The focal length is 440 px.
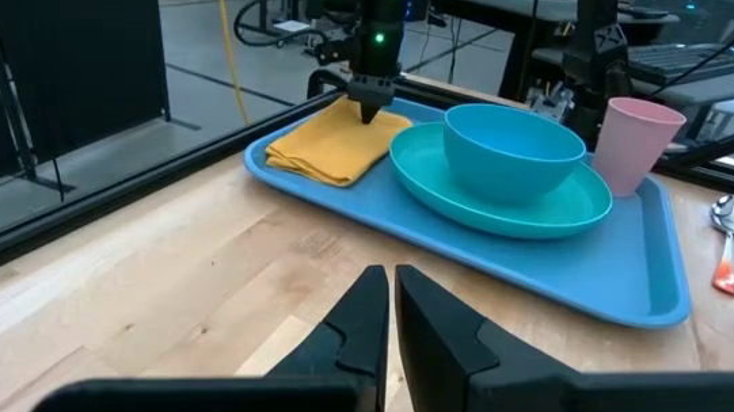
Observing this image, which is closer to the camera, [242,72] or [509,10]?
[509,10]

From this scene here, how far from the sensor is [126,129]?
226.9cm

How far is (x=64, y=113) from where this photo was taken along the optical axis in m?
1.93

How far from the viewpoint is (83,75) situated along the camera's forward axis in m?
1.97

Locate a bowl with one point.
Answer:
(513, 153)

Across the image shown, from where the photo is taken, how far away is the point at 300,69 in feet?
11.81

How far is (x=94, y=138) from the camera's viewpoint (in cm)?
210.5

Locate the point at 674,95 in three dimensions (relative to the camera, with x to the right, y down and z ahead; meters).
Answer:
(0.580, -0.209, 0.849)

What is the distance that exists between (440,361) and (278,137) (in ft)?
1.60

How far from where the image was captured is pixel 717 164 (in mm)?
675

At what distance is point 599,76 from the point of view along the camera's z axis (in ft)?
2.08

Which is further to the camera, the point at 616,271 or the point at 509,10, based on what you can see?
the point at 509,10

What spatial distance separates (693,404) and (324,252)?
36.2 cm

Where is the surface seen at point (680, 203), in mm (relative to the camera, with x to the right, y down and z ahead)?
(401, -3, 580)

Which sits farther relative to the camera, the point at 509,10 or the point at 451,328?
the point at 509,10

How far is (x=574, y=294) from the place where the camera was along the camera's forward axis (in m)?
0.36

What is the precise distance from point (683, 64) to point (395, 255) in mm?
862

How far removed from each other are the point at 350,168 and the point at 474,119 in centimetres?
16.1
